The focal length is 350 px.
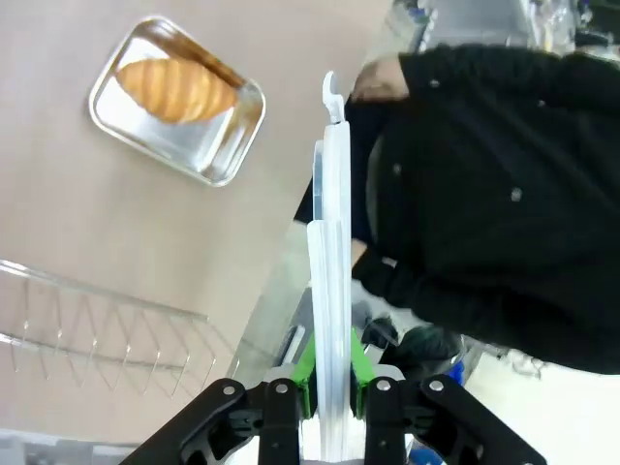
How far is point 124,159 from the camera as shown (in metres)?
0.346

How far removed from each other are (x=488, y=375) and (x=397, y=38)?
4066 millimetres

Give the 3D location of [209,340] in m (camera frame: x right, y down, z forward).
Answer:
(-0.150, 0.147, 0.493)

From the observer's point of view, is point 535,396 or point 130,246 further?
point 535,396

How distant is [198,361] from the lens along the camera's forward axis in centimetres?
48.8

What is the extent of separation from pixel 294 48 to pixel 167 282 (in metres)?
0.368

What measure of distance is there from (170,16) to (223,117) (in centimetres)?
14.7

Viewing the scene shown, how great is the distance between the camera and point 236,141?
430 millimetres

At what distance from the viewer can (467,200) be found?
0.459 metres

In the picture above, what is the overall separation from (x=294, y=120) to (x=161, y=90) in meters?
0.216

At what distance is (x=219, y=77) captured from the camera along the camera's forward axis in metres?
0.365

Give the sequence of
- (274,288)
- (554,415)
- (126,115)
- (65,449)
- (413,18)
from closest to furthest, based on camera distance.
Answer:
(126,115) → (65,449) → (274,288) → (413,18) → (554,415)

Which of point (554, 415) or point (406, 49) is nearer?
point (406, 49)

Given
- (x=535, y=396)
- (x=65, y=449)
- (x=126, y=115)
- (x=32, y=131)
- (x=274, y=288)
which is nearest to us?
(x=32, y=131)

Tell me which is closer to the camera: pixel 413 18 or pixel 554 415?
pixel 413 18

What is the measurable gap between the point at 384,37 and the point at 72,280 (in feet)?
7.040

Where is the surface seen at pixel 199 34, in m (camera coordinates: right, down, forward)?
(-0.134, -0.249, 0.356)

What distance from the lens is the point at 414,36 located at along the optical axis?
2.076 metres

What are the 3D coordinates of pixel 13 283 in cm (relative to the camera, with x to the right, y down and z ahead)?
(-32.5, 4.6, 28.2)

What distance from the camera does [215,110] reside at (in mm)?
374

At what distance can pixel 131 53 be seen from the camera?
31.1 centimetres

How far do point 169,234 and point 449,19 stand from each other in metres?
2.519

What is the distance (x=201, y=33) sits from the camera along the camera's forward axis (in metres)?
0.358
